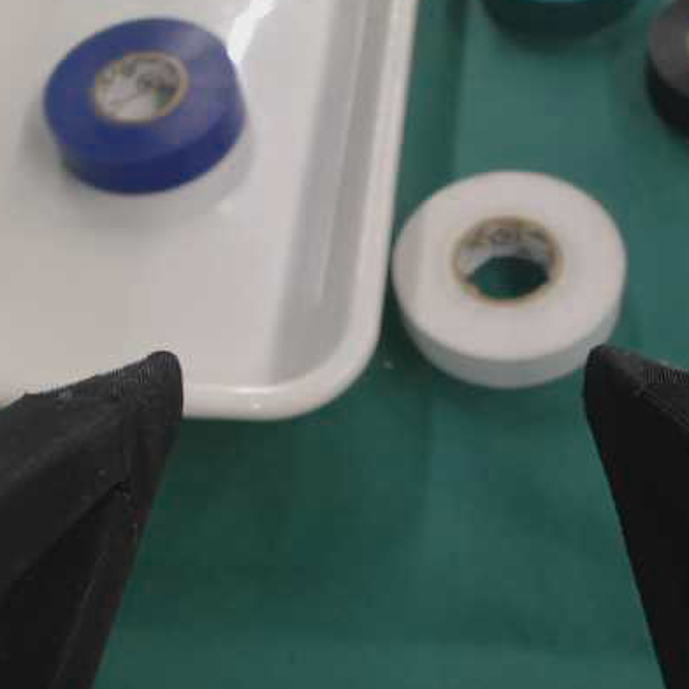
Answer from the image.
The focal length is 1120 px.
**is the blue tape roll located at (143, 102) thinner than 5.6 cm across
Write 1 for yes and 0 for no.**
0

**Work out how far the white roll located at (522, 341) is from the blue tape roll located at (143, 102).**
around 18.3 cm

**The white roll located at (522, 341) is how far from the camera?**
around 35.0 cm

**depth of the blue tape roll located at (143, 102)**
around 43.3 cm

